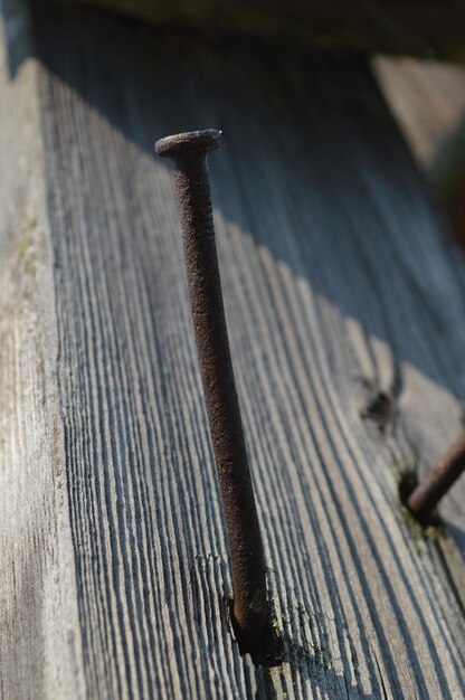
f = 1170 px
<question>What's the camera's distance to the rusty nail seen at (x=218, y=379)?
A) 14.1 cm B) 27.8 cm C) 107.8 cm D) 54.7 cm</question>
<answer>A</answer>
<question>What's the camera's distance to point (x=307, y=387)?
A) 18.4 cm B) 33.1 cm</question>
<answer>A</answer>
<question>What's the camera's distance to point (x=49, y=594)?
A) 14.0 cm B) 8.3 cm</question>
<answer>A</answer>
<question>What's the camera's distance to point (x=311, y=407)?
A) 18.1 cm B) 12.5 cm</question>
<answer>A</answer>
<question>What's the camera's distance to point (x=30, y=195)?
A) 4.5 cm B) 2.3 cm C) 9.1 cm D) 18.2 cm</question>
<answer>D</answer>
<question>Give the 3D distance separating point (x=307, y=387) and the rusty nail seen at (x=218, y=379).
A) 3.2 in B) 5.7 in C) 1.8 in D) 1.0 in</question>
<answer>C</answer>
